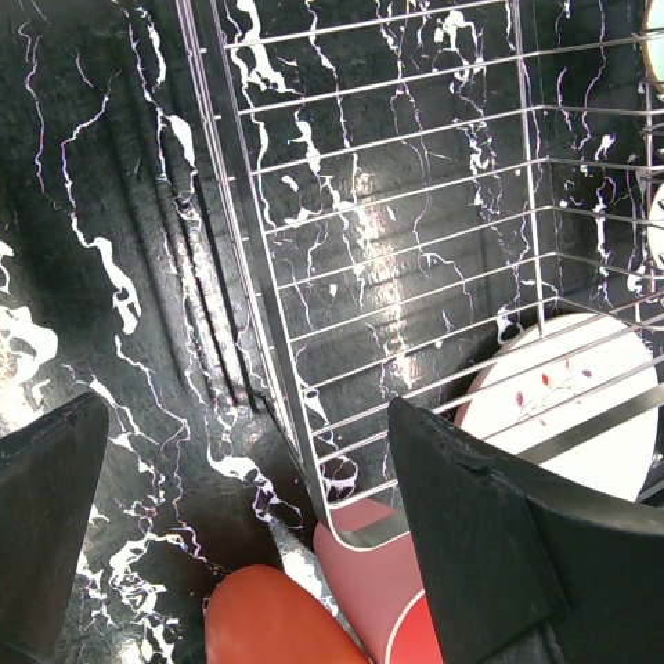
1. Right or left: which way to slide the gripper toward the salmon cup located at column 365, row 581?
right
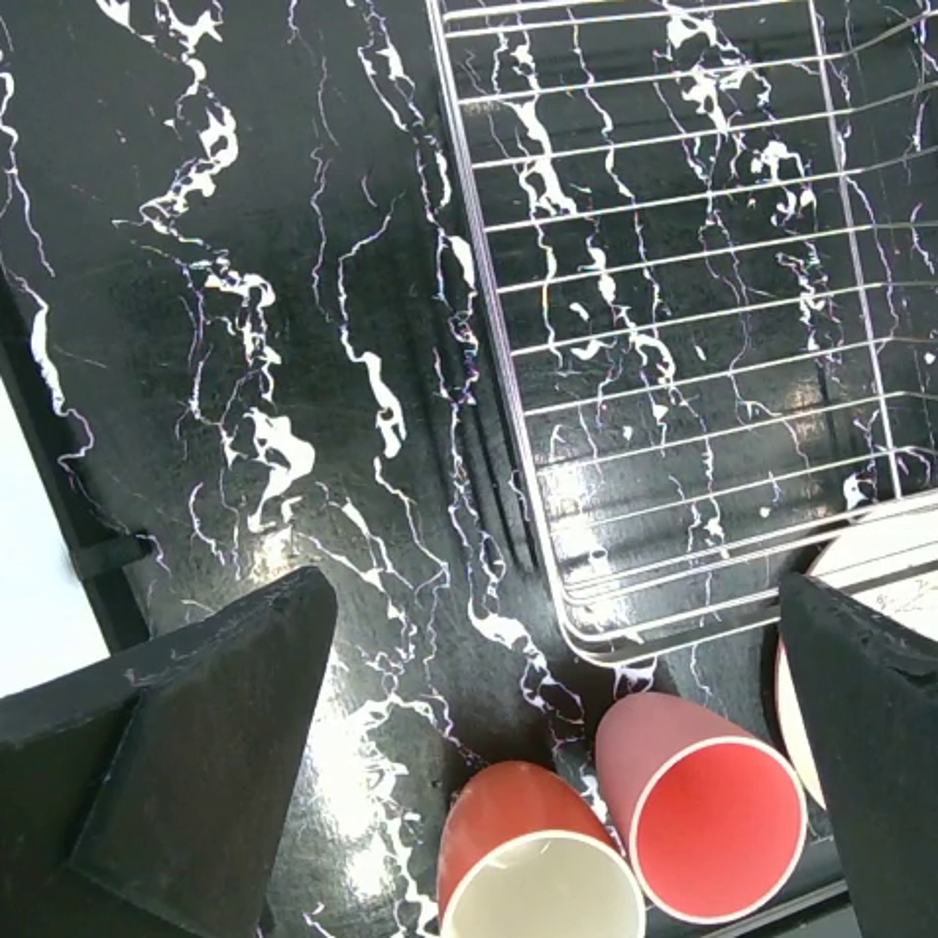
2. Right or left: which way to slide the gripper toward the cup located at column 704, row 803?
right
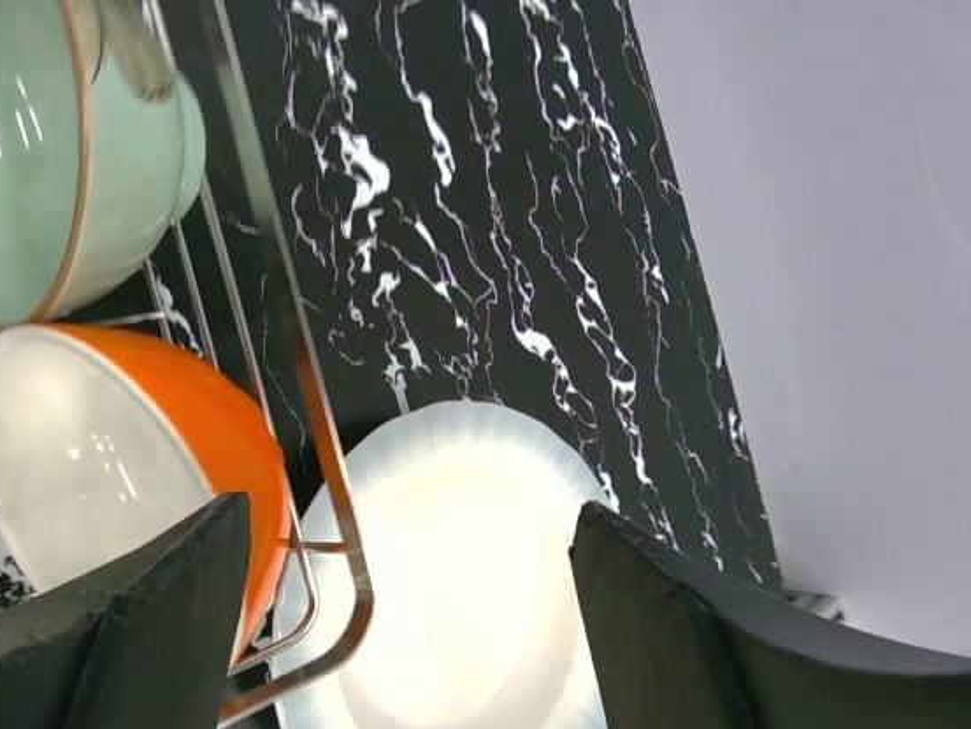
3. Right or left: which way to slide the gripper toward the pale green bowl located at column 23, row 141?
left
